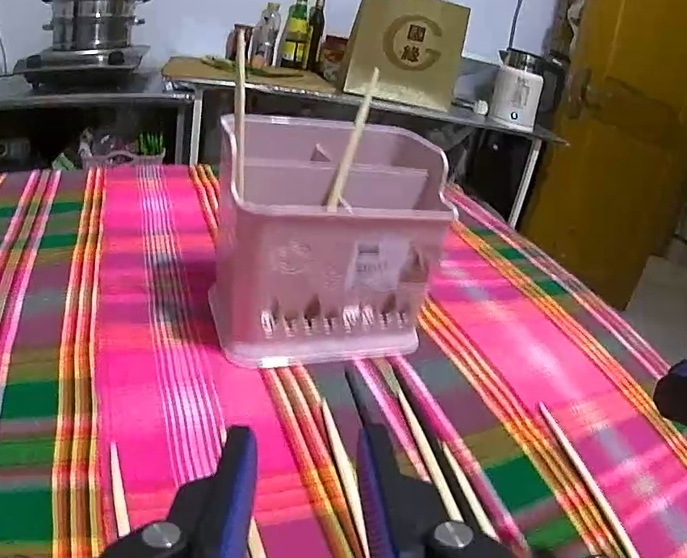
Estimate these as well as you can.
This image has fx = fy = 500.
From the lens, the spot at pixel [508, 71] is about 131.8 centimeters away.
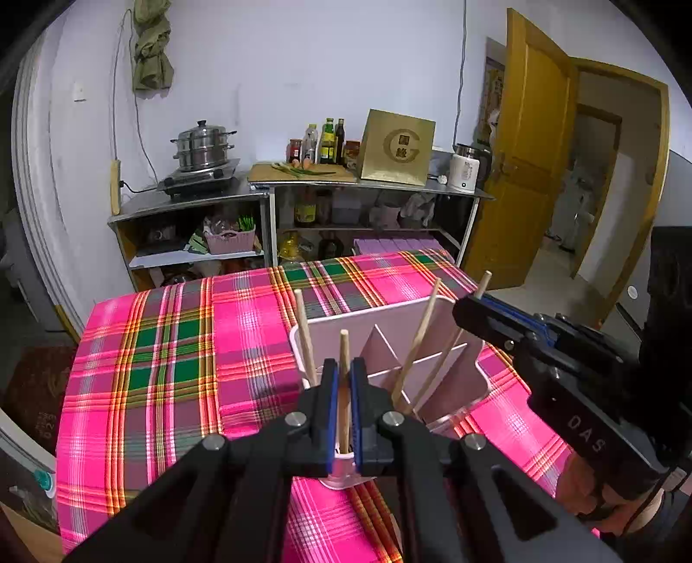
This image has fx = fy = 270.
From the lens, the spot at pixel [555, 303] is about 174.1 centimeters away.
